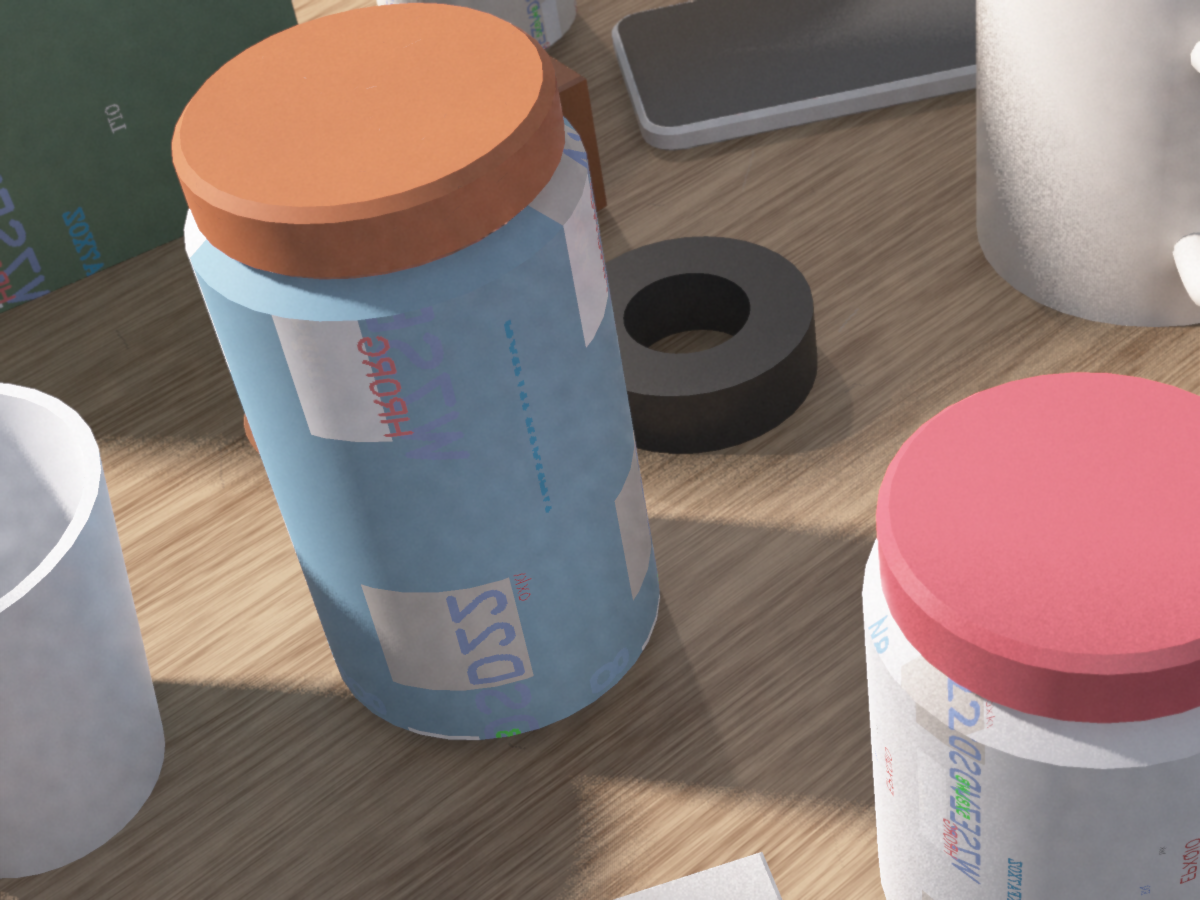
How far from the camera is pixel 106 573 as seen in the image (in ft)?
1.158

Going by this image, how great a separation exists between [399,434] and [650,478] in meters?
0.128

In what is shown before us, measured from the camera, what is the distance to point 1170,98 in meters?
0.414

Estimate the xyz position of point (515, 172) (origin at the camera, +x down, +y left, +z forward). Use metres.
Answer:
(-0.047, 0.014, 0.308)

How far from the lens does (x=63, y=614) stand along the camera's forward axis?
0.340m

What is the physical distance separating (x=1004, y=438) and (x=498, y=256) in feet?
0.294

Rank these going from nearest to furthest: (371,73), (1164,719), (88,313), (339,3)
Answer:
1. (1164,719)
2. (371,73)
3. (88,313)
4. (339,3)

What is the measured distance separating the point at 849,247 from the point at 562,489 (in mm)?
180

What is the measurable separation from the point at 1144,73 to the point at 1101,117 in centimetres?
1.6

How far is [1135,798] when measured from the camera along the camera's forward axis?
27.3 centimetres

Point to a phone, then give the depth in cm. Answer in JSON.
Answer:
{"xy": [787, 63], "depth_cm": 55.7}

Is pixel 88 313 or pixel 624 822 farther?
pixel 88 313

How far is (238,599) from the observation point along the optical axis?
0.433 metres

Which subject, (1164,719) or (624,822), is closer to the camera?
(1164,719)

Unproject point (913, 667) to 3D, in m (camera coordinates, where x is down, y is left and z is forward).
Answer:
(0.034, -0.049, 0.284)

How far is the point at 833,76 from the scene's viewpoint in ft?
1.798

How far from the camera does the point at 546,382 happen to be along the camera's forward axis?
331mm

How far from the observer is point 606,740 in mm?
387
